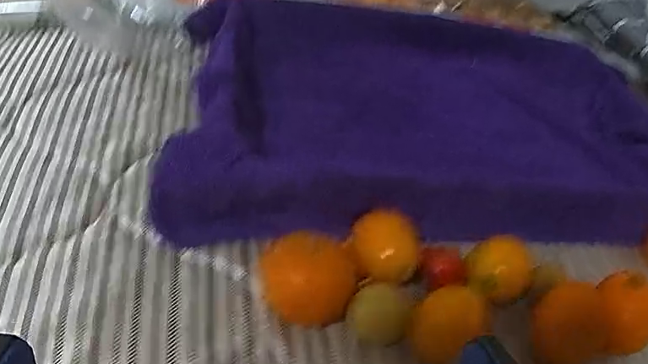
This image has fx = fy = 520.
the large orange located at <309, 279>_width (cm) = 4
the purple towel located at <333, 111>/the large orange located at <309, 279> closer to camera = large orange
